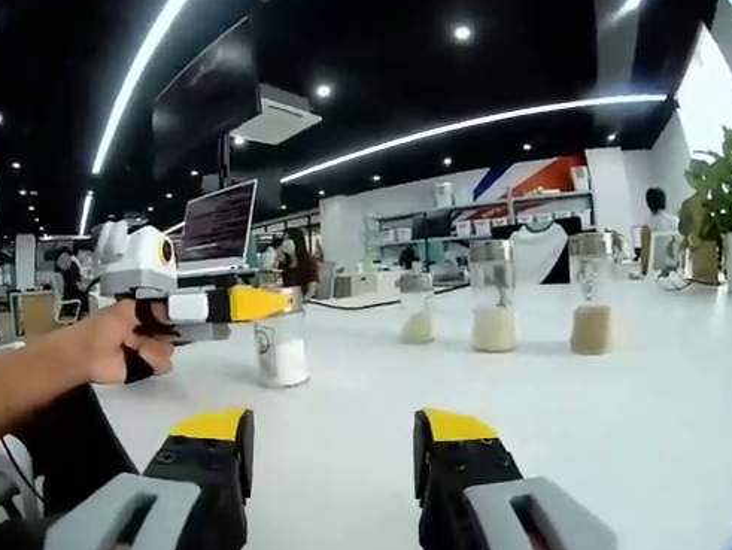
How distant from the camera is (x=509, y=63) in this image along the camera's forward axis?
2.65 m

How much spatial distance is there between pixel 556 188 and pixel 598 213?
2.731 ft

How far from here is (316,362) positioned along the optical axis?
336 mm

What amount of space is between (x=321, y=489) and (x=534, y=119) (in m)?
5.22

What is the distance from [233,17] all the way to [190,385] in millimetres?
2890

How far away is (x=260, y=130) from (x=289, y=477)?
3.71m

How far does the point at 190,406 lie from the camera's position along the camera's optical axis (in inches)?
8.18

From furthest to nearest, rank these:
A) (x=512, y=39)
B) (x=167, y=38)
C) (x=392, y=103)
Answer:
(x=392, y=103), (x=512, y=39), (x=167, y=38)

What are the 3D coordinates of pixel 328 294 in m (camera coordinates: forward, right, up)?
(2.827, -0.335, -0.175)

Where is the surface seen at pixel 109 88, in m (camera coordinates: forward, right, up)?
(2.037, -2.647, 2.001)

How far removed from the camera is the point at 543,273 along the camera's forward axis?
108.3cm

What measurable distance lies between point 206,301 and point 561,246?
1211 millimetres

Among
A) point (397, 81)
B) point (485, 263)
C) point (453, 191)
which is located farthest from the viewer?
point (453, 191)

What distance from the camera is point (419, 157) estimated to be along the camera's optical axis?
5.50m

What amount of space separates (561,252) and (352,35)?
2639mm

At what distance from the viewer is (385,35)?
233.5cm

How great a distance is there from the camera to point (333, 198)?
20.121 feet

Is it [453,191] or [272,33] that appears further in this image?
[453,191]

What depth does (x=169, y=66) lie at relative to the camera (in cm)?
215.5

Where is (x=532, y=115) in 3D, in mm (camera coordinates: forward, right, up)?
(3789, 2561, 2339)

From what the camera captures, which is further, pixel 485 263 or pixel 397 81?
pixel 397 81

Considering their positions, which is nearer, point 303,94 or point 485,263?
point 485,263

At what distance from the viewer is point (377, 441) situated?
168 millimetres
